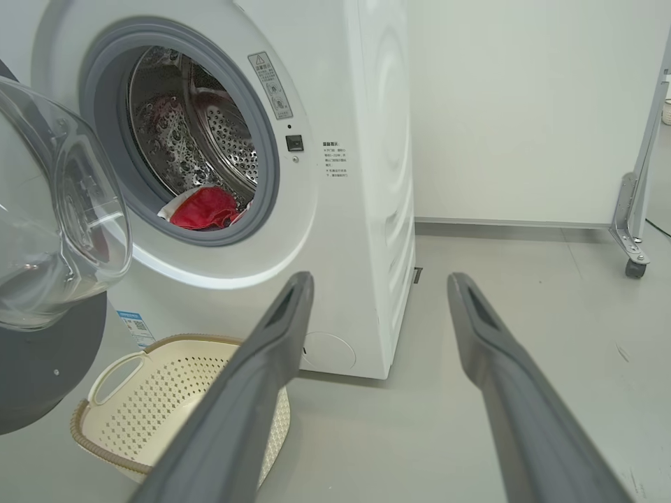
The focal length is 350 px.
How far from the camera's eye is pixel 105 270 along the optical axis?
408mm

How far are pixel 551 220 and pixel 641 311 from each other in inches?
13.96

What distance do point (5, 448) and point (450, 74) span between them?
4.162ft

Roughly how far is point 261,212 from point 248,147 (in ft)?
0.890

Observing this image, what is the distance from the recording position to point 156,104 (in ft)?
2.275

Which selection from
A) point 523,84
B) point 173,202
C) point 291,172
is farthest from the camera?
point 523,84

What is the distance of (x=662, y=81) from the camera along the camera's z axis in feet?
2.491

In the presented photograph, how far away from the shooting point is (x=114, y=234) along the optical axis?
1.456 ft

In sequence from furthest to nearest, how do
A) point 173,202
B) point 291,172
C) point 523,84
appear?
point 523,84
point 173,202
point 291,172

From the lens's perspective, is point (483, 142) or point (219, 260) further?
point (483, 142)

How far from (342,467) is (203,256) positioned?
0.428 metres

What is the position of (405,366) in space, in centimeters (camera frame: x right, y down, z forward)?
(14.5, 24.1, 70.1)

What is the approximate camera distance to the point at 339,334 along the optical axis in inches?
24.17

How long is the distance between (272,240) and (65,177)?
0.859 feet

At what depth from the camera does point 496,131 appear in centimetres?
92.3

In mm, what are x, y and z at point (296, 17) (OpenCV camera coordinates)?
(-42, -253, 398)

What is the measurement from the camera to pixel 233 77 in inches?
18.34

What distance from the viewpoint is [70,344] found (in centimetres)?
42.4

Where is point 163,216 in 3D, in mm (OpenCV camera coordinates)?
(-300, -60, 641)

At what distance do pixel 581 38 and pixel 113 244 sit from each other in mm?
1020

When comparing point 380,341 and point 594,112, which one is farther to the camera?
point 594,112

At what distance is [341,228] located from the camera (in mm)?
506
